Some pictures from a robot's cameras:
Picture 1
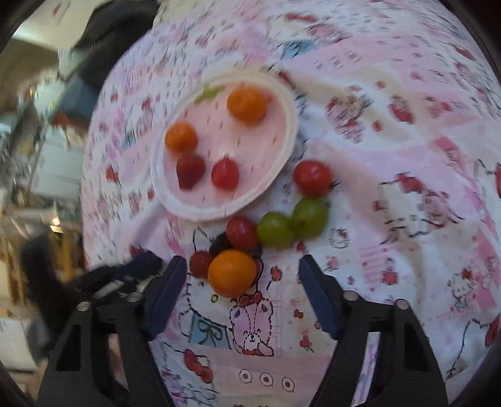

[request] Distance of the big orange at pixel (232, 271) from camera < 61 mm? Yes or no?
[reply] No
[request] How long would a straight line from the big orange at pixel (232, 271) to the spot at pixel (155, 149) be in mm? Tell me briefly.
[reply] The distance is about 203 mm.
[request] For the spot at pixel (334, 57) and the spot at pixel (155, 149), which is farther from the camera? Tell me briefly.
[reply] The spot at pixel (155, 149), it's more distant.
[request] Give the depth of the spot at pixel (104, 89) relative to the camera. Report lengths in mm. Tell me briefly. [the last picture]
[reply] 346 mm from the camera.
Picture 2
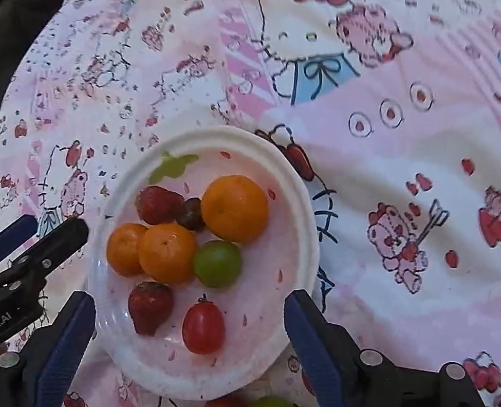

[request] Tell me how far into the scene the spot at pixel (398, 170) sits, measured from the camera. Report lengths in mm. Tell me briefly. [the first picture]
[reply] I'd say 114 mm.
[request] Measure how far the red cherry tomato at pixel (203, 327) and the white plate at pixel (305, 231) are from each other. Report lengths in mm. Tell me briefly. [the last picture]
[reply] About 88 mm.
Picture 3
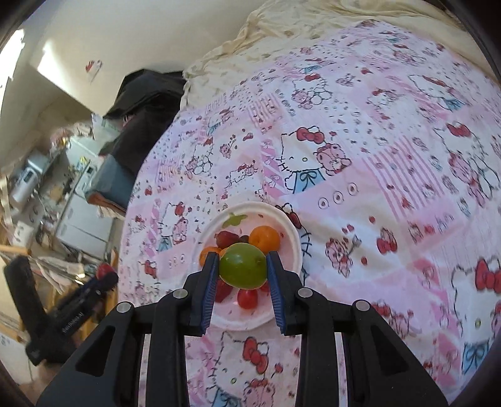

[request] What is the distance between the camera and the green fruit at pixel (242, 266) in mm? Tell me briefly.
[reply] Approximately 115 mm.
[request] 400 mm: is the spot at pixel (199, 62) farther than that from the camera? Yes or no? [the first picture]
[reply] No
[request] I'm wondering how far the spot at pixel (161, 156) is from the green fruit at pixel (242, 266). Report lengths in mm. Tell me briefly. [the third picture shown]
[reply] Roughly 571 mm in a straight line.
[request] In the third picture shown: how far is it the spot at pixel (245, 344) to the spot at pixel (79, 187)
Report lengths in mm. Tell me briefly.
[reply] The distance is about 2923 mm.
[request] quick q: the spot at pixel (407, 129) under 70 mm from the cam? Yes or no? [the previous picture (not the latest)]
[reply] No
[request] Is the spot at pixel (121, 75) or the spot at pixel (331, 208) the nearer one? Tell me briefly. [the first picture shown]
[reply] The spot at pixel (331, 208) sits closer.
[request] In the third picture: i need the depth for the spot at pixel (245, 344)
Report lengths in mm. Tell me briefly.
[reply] About 221 mm from the camera.
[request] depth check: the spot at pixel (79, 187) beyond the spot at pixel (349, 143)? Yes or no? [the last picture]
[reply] Yes
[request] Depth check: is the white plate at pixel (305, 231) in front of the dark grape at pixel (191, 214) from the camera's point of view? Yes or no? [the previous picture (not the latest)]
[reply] Yes
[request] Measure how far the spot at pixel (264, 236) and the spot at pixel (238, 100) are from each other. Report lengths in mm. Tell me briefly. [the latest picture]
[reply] ~483 mm
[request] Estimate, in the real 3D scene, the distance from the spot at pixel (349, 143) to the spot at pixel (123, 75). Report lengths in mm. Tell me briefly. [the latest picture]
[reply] About 1664 mm apart.
